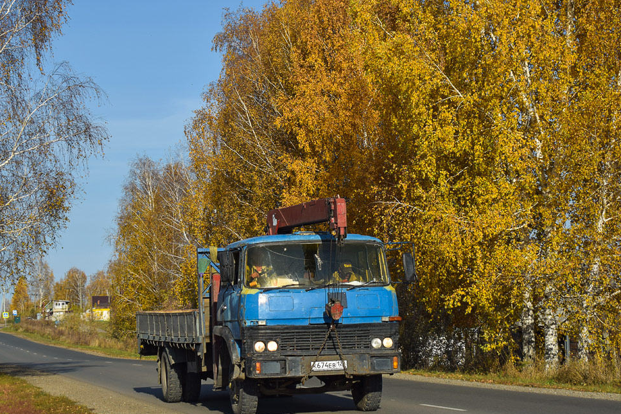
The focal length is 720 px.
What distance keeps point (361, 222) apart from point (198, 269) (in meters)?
12.1

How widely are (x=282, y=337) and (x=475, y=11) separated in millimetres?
11360

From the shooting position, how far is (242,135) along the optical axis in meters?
30.5

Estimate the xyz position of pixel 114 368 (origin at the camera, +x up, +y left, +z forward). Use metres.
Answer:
(-6.47, 7.85, 28.61)

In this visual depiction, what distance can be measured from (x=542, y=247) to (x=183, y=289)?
68.9ft

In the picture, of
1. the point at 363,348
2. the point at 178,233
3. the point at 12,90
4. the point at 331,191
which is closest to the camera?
the point at 363,348

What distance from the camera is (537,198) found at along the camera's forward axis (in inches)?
727

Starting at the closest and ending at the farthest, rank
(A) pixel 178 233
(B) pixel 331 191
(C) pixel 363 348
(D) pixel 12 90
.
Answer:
(C) pixel 363 348
(D) pixel 12 90
(B) pixel 331 191
(A) pixel 178 233

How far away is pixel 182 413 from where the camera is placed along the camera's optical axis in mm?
13335

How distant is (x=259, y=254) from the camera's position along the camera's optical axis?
38.3 feet

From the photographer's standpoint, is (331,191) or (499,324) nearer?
(499,324)

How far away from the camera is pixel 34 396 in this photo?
16655 millimetres

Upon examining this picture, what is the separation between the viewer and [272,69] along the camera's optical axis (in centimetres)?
3097

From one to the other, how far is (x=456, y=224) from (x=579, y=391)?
4.65 metres

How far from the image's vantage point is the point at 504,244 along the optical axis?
58.8ft

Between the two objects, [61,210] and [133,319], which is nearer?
[61,210]

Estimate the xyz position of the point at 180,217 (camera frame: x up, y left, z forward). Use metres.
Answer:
(-0.59, 7.26, 40.30)

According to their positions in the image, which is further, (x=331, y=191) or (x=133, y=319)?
(x=133, y=319)

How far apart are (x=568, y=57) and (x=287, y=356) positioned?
1126 centimetres

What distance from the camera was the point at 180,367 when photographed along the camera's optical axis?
15.1 meters

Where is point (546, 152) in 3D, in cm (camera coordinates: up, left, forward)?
(134, -585, 1826)

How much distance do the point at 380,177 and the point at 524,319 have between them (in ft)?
21.7

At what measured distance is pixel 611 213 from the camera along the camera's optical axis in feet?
56.2
